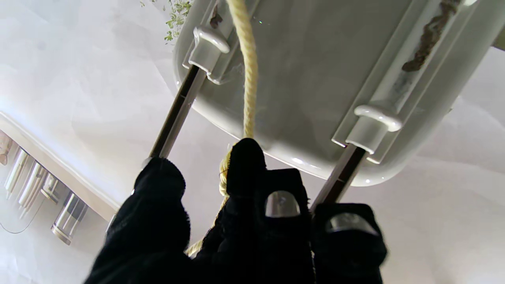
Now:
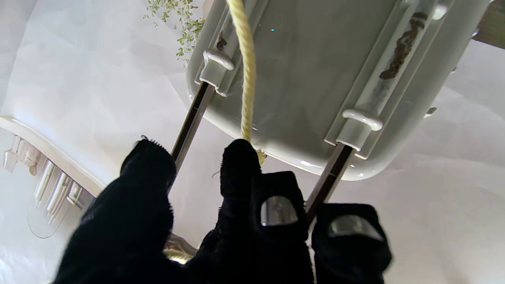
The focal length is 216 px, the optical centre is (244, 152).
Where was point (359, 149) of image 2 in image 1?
[372, 152]
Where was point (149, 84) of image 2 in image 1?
[134, 69]
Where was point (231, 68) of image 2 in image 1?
[226, 50]
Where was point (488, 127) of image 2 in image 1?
[486, 130]
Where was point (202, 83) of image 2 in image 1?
[192, 67]
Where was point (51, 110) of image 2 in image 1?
[24, 94]
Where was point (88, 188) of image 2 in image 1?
[65, 180]
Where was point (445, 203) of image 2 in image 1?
[438, 206]
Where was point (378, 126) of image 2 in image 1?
[397, 126]
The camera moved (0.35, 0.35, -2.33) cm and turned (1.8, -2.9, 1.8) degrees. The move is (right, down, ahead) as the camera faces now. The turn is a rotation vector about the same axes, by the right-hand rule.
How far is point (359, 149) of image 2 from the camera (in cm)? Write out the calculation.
Same point in image 1: (372, 152)
Lens distortion: small
With the camera's turn undone = (372, 152) rotated by (-1.8, 2.9, -1.8) degrees = (387, 155)
Shift in x = 387 − 359 = 28 px
Pixels from centre = 387 − 244 = 143 px
Depth = (focal length × move right − pixels from centre × move ahead) / shift = (216 × 0.35 − 143 × (-2.33)) / 28 = (75.6 − (-333.19)) / 28 = 408.79 / 28 = 14.6 cm
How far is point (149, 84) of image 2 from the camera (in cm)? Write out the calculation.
Same point in image 1: (134, 69)
Lens distortion: small
With the camera's turn undone = (134, 69) rotated by (-1.8, 2.9, -1.8) degrees = (146, 82)
Shift in x = 146 − 149 = -3 px, too small to triangulate
Estimated depth ≈ 47.1 cm
